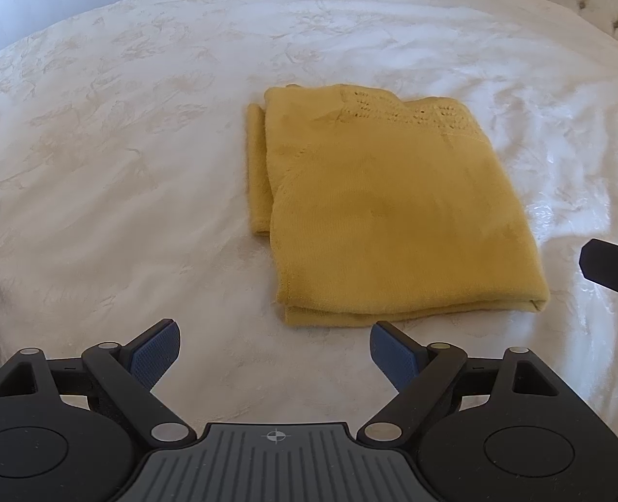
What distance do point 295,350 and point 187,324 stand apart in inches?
2.70

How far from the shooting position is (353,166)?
0.875ft

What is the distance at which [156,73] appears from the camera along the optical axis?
397 mm

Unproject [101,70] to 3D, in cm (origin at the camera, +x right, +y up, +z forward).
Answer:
(-29.0, 25.9, 40.7)

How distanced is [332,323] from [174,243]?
125mm

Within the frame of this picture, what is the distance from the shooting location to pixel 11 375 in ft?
0.215

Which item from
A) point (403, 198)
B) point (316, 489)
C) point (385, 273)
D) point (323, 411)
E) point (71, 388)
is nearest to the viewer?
point (316, 489)

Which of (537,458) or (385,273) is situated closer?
(537,458)

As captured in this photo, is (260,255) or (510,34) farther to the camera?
(510,34)

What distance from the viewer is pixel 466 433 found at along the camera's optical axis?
0.059 metres

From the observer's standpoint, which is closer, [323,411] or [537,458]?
[537,458]

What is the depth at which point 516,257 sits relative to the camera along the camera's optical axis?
230 millimetres

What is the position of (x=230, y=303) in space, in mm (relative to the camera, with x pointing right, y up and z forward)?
(-49, -33, 223)

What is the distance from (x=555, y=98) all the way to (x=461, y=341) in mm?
503

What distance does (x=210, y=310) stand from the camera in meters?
0.219

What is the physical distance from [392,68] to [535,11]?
801 mm

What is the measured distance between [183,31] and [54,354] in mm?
517

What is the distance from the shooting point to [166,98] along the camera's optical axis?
35.7 cm

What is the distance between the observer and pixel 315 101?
0.319 metres

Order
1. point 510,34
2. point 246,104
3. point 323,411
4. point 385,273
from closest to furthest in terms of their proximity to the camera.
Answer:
point 323,411 < point 385,273 < point 246,104 < point 510,34

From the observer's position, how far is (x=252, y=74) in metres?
0.405

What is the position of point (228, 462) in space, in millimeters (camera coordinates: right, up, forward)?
(-13, -36, 53)

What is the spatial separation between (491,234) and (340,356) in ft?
0.466
